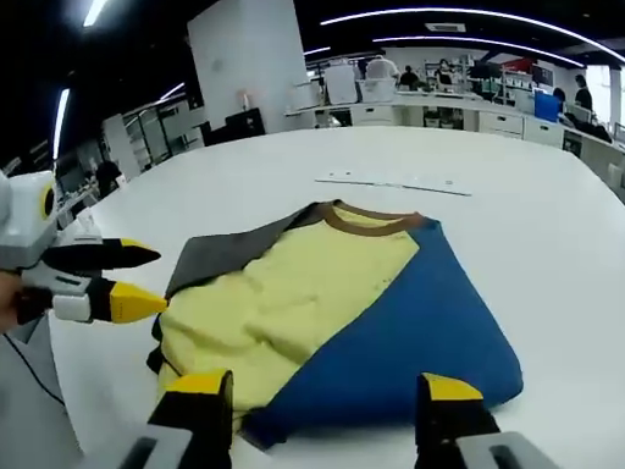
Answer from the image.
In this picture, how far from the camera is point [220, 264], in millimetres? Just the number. 285
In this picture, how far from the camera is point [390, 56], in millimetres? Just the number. 4760
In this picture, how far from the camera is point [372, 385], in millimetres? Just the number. 129
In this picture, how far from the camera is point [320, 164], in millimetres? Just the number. 606
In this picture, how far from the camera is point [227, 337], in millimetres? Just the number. 177
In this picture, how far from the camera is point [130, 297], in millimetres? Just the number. 117
